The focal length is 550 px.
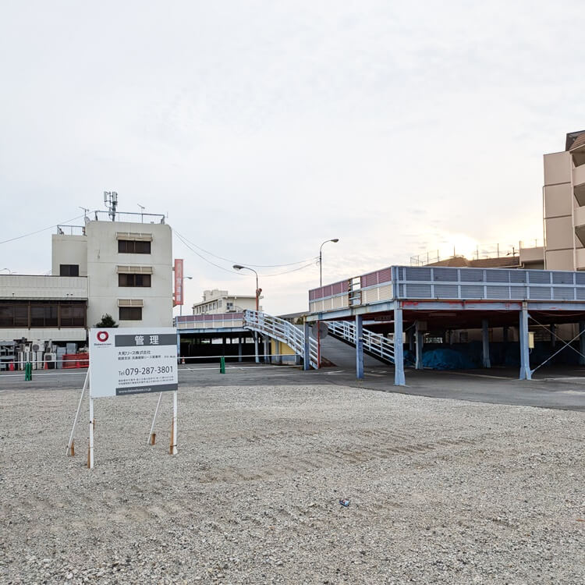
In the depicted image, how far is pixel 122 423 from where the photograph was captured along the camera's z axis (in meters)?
12.4

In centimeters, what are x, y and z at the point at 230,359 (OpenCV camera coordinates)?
(-603, 656, 5303)

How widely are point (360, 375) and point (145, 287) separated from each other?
30.6 metres

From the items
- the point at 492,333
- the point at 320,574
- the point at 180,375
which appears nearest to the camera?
the point at 320,574

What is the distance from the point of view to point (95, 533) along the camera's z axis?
541 cm

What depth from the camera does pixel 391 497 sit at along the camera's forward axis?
6457 millimetres

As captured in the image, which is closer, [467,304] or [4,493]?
[4,493]

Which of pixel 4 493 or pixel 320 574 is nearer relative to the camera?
pixel 320 574

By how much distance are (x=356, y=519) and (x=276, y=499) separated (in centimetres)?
113

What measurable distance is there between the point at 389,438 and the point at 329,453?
1699 millimetres

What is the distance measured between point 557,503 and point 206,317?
4758cm

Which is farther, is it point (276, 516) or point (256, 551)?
point (276, 516)

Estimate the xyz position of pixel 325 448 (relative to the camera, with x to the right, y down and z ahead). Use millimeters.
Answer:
(560, 2641, 9211)

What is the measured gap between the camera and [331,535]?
528cm

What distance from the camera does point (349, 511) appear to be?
597cm

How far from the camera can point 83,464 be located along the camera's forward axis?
838cm

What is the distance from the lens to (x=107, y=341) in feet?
29.1

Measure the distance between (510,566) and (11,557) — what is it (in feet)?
14.1

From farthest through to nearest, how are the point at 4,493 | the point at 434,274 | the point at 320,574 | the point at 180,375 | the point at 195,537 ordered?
1. the point at 180,375
2. the point at 434,274
3. the point at 4,493
4. the point at 195,537
5. the point at 320,574

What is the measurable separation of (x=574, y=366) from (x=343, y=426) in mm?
24459

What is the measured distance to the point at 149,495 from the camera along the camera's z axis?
6.66 meters

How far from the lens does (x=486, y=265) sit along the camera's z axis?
179ft

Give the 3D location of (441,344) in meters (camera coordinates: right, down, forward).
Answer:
(10.23, 3.55, 37.38)
